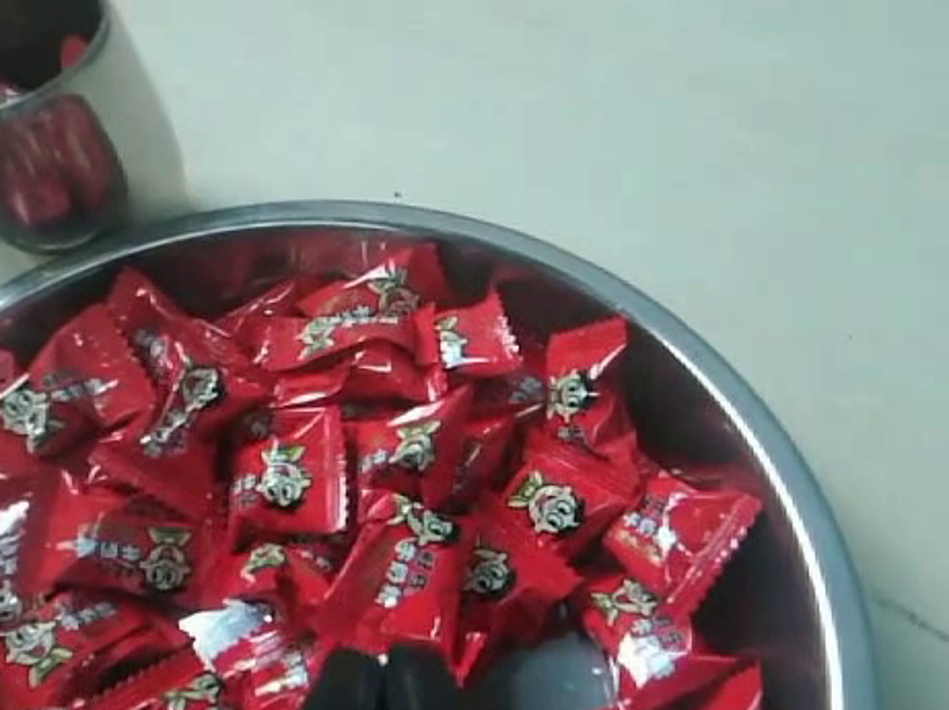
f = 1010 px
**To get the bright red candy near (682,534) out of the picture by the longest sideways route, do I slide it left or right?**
Left.

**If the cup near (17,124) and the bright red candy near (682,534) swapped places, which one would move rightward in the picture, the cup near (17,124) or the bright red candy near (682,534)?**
The cup.

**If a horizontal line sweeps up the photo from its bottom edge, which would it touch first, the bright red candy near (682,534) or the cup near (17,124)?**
The bright red candy.

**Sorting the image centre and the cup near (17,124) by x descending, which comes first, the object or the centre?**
The centre.

